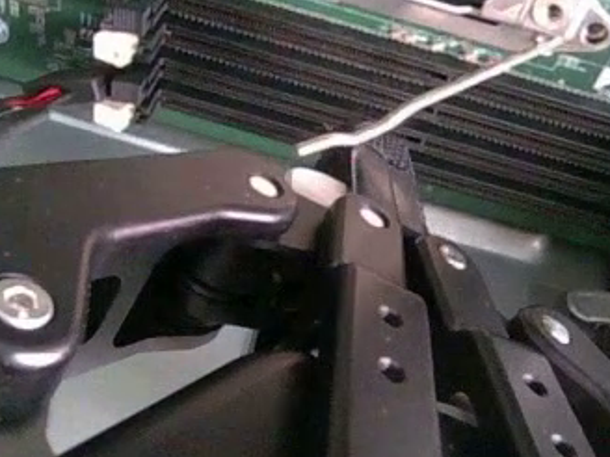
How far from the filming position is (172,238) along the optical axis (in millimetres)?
98

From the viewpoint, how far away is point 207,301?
0.11 meters

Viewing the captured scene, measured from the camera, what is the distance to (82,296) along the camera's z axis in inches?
3.06

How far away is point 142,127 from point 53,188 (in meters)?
0.12

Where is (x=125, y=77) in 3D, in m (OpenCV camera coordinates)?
(-0.044, -0.038, 0.181)

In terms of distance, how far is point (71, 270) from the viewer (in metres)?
0.08

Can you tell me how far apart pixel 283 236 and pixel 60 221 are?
0.124 ft

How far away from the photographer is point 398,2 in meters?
0.17

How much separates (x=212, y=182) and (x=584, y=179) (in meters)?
0.12

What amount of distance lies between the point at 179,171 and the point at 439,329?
0.04 m

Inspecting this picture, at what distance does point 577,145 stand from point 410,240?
75mm

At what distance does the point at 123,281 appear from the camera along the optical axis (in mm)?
96

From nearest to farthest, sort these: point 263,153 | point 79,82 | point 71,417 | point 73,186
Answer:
point 73,186 < point 71,417 < point 79,82 < point 263,153

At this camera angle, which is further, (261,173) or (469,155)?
(469,155)

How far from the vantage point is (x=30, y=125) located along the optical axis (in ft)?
0.66

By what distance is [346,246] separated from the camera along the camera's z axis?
110 mm

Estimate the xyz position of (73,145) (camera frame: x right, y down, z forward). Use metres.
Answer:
(-0.064, -0.023, 0.202)

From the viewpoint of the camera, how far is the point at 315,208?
0.12m

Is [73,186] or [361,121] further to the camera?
[361,121]

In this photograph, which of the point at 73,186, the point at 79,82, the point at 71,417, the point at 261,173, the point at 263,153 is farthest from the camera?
the point at 263,153

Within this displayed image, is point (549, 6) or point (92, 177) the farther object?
point (549, 6)

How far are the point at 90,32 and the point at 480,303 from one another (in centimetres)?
13.0

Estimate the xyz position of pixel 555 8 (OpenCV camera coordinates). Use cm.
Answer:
(5.4, -4.8, 15.8)
